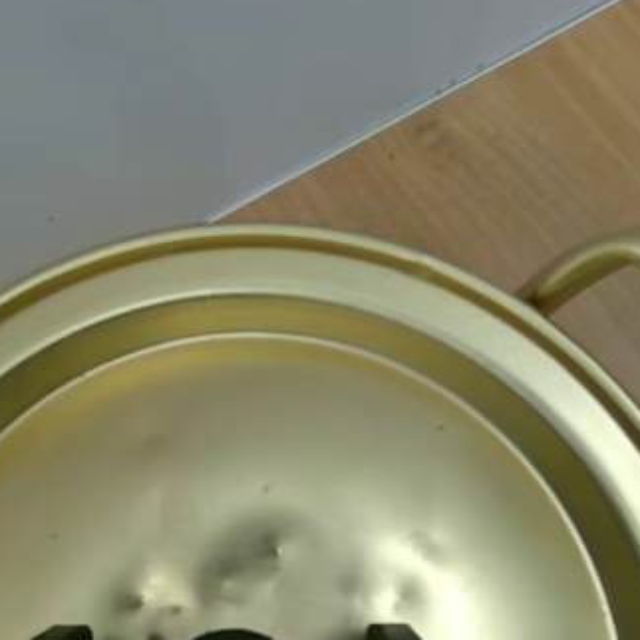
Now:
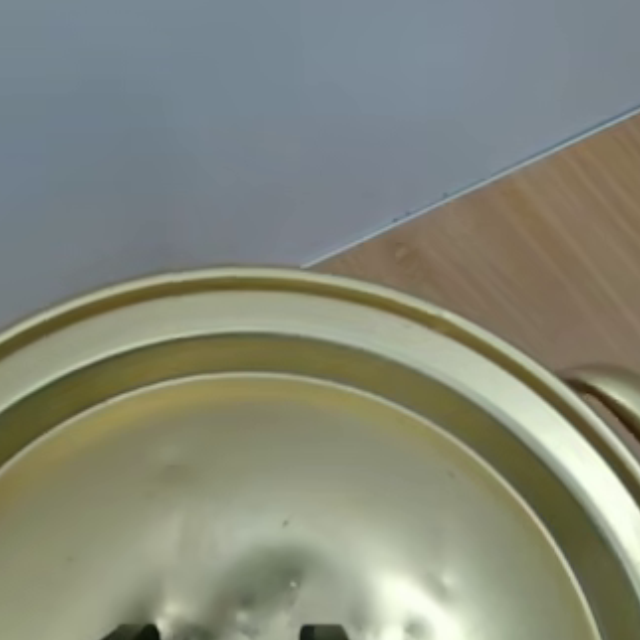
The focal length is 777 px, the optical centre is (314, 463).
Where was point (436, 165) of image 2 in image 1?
[466, 29]
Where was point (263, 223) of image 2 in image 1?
[272, 110]
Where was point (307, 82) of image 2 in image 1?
out of view
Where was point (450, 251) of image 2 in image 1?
[486, 130]
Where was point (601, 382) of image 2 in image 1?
out of view
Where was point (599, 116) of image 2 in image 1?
out of view
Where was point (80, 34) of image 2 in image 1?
out of view
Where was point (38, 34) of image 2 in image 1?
out of view
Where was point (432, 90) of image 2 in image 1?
out of view
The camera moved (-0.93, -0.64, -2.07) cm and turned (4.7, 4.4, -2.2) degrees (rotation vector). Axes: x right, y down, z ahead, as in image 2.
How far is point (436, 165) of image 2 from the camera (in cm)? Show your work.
Match in image 1: (466, 29)
Lens distortion: small
Without the rotation = (466, 29) rotated by (-4.7, -4.4, 2.2) degrees = (414, 118)
Shift in y = 118 - 165 = -47 px
Pixels from centre = 118 - 463 = -345 px
Depth = (focal length * move down - pixels from centre * move ahead) / shift = (777 * (-0.64) - (-345) * (-2.07)) / (-47) = (-497.28 - 714.15) / (-47) = -1211.43 / (-47) = 25.8 cm
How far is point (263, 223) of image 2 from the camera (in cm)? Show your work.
Match in image 1: (272, 110)
Lens distortion: small
Without the rotation = (272, 110) rotated by (-4.7, -4.4, 2.2) degrees = (226, 180)
Shift in y = 180 - 223 = -43 px
Pixels from centre = 180 - 463 = -283 px
Depth = (focal length * move down - pixels from centre * move ahead) / shift = (777 * (-0.64) - (-283) * (-2.07)) / (-43) = (-497.28 - 585.81) / (-43) = -1083.09 / (-43) = 25.2 cm
